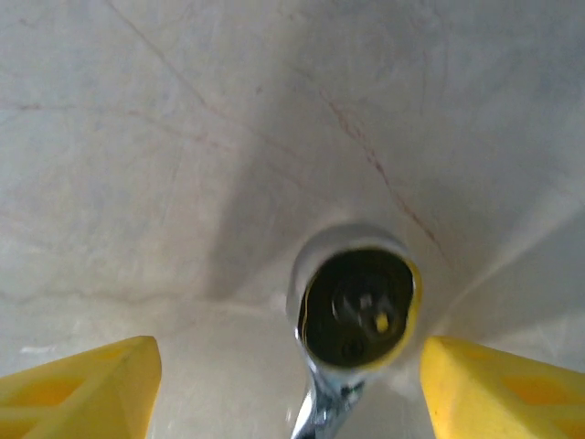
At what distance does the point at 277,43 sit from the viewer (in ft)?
0.230

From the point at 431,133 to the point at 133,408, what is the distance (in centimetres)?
8.8

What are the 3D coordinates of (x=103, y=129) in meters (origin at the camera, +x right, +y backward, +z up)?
(-0.041, -0.080, 0.020)

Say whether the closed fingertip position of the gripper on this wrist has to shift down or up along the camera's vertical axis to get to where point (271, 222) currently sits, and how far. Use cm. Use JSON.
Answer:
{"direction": "up", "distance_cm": 3.5}

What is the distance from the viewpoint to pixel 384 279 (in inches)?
2.93

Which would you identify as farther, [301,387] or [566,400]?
[301,387]

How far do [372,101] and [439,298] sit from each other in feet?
0.165

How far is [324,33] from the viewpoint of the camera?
2.70 inches

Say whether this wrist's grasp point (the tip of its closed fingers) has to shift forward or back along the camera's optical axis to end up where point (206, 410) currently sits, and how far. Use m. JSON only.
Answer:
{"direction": "forward", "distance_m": 0.018}

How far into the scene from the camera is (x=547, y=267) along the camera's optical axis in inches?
3.25

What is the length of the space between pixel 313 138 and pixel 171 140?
0.031 m

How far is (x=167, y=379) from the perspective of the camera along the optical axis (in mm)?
107

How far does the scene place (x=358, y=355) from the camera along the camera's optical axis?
0.075 m

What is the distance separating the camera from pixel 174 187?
83mm

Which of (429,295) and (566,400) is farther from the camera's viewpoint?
(429,295)

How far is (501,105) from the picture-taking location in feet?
0.231

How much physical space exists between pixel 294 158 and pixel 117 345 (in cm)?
6.0

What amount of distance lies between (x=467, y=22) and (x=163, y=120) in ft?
0.208

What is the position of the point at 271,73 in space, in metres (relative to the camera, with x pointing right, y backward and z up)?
(-0.003, -0.072, 0.030)

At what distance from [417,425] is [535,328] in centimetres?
4.4

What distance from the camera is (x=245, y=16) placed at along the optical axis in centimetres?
6.9

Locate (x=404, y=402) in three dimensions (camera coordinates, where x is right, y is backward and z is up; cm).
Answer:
(3.4, -10.2, -5.2)

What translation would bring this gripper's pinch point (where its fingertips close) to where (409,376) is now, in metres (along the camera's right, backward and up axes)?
(0.033, -0.005, -0.008)

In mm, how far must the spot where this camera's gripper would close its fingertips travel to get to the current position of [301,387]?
17
